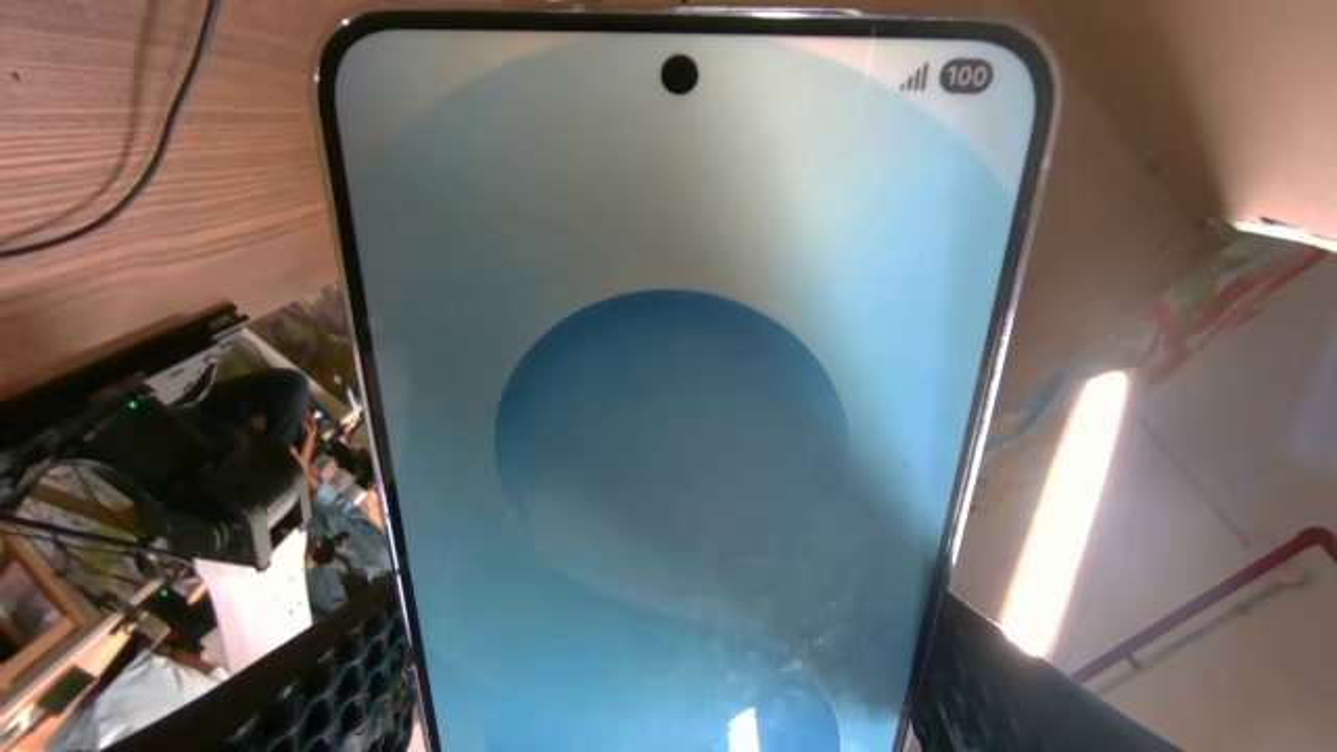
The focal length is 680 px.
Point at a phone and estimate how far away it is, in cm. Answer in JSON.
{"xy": [684, 207], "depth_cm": 6.8}
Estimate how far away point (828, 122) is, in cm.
6.4
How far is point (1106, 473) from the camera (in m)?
2.424
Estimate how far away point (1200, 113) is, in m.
0.705
